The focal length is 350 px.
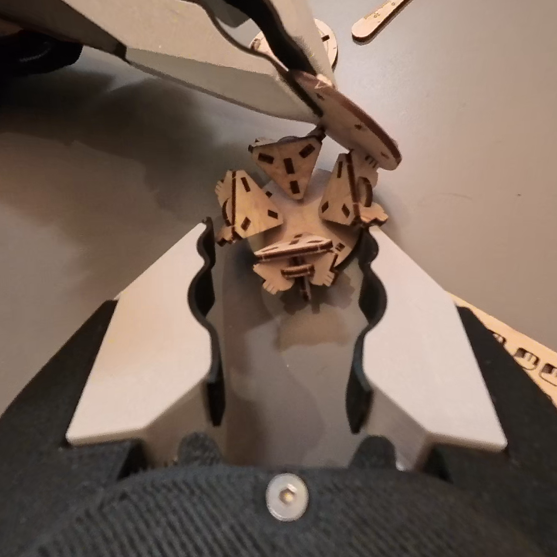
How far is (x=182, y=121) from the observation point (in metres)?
0.196

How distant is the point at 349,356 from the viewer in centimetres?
14.5

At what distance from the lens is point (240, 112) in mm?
186

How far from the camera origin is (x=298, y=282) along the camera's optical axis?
14.3 centimetres

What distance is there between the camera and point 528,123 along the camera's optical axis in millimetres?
143

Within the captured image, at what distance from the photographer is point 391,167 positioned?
123 mm

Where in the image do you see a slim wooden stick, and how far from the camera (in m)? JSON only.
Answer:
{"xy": [398, 1], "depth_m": 0.169}

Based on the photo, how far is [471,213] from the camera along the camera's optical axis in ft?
0.468

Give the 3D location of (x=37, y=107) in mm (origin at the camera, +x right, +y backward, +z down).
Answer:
(-161, -232, -116)

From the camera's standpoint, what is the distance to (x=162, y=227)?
0.184 meters

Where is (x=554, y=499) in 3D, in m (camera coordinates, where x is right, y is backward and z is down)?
(0.042, -0.055, 0.033)
